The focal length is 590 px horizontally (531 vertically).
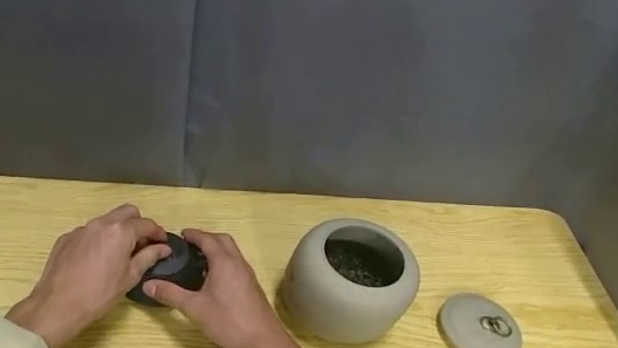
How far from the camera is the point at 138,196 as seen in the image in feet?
2.246

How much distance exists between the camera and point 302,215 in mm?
698

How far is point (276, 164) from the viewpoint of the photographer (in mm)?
690

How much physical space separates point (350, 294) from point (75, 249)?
242 mm

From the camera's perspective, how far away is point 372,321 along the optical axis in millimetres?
554

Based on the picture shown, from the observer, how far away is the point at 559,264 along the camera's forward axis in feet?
2.470

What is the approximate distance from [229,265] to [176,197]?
0.199m

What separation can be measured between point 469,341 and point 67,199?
46.7 cm

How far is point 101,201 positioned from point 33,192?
0.081 m

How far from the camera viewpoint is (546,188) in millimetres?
763

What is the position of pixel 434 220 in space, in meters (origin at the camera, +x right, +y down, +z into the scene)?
(0.149, 0.062, 0.751)

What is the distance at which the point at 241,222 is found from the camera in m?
0.668

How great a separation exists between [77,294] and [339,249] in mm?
276

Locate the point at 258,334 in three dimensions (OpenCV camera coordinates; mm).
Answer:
(-42, 146, 484)

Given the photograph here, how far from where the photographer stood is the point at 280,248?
2.157 ft

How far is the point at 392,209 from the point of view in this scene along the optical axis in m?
0.738

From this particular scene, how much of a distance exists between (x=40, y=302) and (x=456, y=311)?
418mm

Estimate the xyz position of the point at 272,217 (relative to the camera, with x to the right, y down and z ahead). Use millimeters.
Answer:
(-42, 56, 686)
